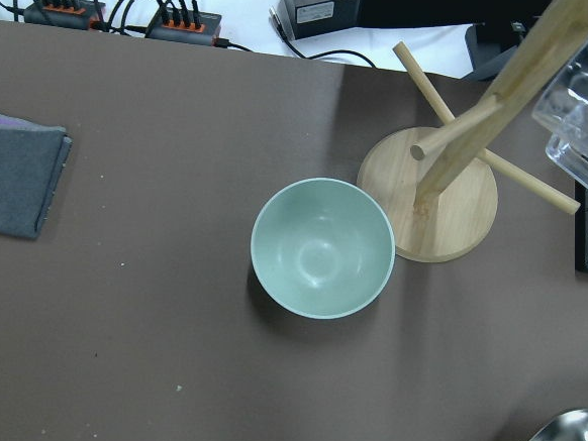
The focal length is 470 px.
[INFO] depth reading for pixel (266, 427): 445 mm.
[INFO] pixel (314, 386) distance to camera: 454 mm.
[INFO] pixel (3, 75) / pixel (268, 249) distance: 380 mm.
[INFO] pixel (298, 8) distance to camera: 616 mm.
